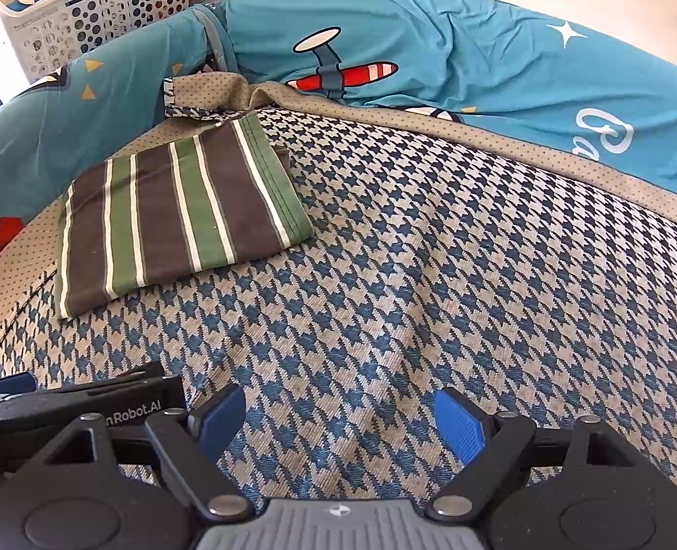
Input: Between the spot at (204,57) and the spot at (502,267), which is further from where the shot was taken?
Output: the spot at (204,57)
Input: Tell me how far it is between the spot at (343,396) and the spot at (204,57). Report lengths in m.
Output: 0.518 m
Input: What depth would a depth sensor at the camera report for the spot at (426,21), in m?
Output: 0.388 m
Input: i need the depth for the spot at (343,396)
Report lengths in m.
Output: 0.236 m
